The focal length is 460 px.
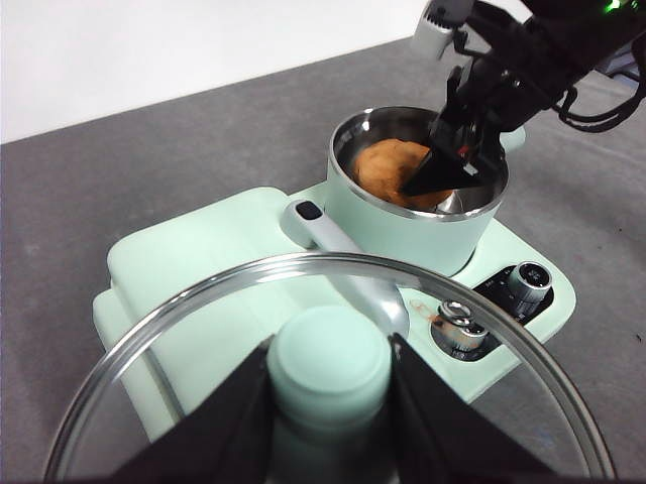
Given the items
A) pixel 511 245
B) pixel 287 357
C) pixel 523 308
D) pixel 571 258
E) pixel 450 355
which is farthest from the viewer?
pixel 571 258

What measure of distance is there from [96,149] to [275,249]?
343mm

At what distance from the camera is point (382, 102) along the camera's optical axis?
72.6 cm

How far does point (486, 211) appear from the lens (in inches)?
14.19

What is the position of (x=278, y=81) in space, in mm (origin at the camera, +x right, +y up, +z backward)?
(-85, 260, -740)

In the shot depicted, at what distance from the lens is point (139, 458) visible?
72mm

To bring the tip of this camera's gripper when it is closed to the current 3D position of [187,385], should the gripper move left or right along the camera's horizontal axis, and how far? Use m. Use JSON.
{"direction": "left", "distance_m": 0.094}

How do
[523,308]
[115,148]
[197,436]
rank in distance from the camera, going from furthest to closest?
[115,148] > [523,308] > [197,436]

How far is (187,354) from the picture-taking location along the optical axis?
31.3 centimetres

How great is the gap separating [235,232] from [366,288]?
134 mm

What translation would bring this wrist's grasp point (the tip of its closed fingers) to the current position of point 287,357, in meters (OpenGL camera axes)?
(-0.011, 0.003, 0.019)

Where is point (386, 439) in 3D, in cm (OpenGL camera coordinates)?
(1.3, -4.6, -10.8)

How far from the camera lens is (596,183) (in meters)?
0.636

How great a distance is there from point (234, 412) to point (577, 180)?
66.8cm

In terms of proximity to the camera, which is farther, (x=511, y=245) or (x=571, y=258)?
(x=571, y=258)

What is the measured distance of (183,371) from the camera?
30.5cm

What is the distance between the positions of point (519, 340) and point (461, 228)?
0.697 ft

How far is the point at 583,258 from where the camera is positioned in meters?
0.535

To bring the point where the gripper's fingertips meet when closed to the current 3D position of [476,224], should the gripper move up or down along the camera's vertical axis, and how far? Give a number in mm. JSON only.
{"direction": "up", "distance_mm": 44}

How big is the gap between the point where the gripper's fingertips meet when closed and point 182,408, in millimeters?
217

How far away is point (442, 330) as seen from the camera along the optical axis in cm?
36.3

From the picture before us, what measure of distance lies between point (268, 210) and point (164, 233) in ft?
0.300

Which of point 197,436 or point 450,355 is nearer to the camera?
point 197,436

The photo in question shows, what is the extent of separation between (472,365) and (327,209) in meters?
0.177

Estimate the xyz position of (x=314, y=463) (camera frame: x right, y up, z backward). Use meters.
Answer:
(-0.004, -0.051, -0.106)

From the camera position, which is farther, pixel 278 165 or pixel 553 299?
pixel 278 165

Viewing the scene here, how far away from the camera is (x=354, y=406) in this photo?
0.324ft
